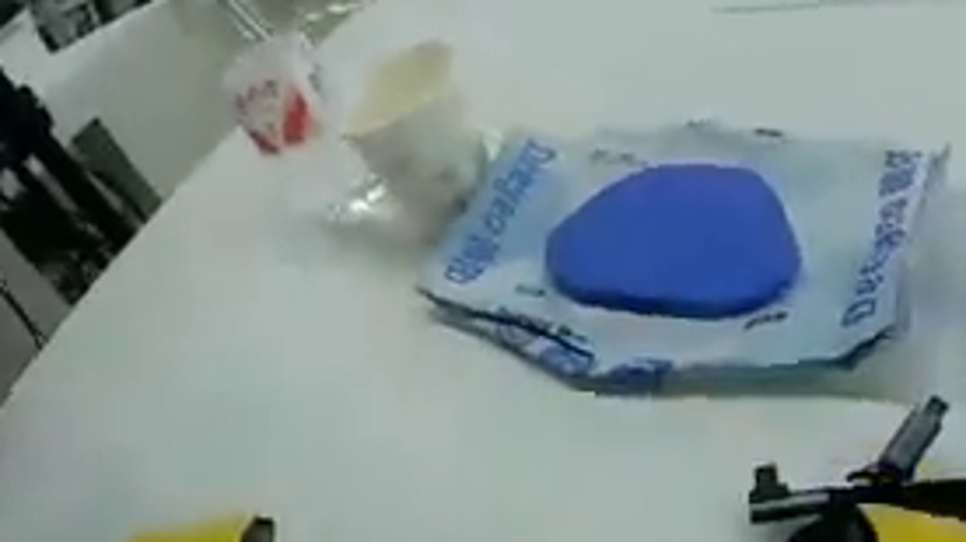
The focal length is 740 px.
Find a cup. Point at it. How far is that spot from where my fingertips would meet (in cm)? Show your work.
Where the fingertips would meet: pixel (611, 508), depth ≈ 12.8 cm
Cup: pixel (411, 127), depth ≈ 33.2 cm
Ahead = object depth − fingertip depth = 33.2 − 12.8 = 20.4 cm
Right of the fingertips ≈ -7.5 cm
Down from the fingertips ≈ -9.2 cm
Total distance = √(ahead² + right² + down²) = √(20.4² + (-7.5)² + (-9.2)²) = 23.6 cm
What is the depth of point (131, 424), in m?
0.373
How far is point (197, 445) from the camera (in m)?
0.335
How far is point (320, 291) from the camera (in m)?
0.393
